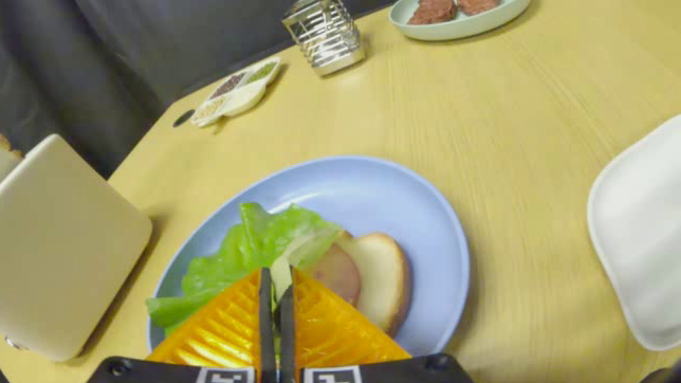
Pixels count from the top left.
> Say the depth of the spot at <404, 184>. Measure in inches. Round it.
It's roughly 9 inches from the lens.
> What is the depth separation between the spot at <385, 341> and the spot at <226, 11>, the farther of the two in inches? Round it.
About 24 inches.
> Camera-to-spot at <19, 84> range in inches? Round it.
Depth: 21 inches.
> Is it the spot at <489, 336> or the spot at <332, 133> that's closer to the camera?
The spot at <489, 336> is the nearer one.
> How much distance separates the camera from the spot at <200, 81> in inches? Round it.
34 inches or so.
> Measure the straight-line distance from the spot at <404, 184> to the spot at <332, 133>. Measure in inches. Round it.
About 6 inches apart.
